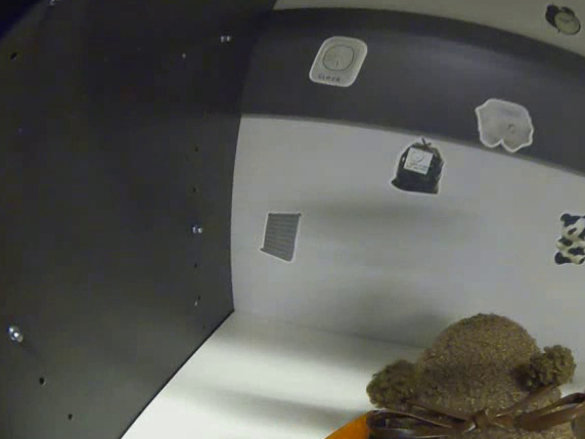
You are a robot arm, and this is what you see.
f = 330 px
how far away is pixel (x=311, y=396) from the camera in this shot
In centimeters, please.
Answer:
around 22.4 cm
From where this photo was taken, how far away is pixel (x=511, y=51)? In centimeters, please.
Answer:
around 21.0 cm
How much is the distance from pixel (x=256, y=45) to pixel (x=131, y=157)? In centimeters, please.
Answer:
around 16.0 cm
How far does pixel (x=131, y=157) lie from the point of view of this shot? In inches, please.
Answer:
around 6.6 in
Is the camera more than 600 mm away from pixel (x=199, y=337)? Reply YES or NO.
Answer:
NO
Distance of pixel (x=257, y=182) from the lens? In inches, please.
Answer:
around 11.8 in
